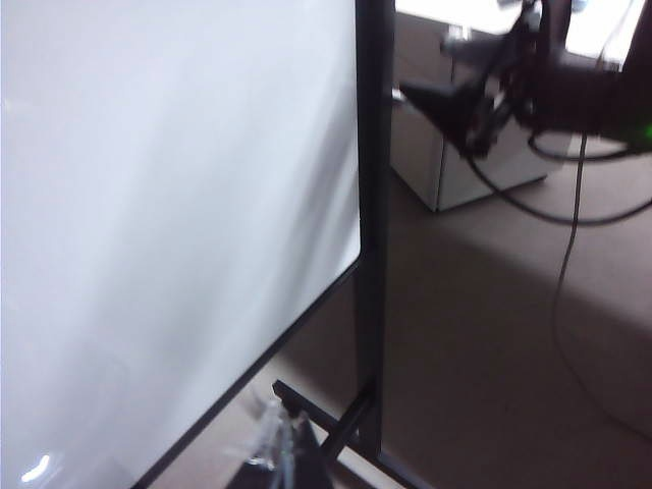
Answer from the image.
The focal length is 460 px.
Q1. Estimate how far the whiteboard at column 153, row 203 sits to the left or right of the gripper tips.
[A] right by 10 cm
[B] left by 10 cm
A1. [B]

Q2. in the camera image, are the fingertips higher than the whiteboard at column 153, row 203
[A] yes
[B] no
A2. [B]

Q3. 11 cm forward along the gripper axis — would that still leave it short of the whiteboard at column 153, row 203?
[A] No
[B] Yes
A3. [B]

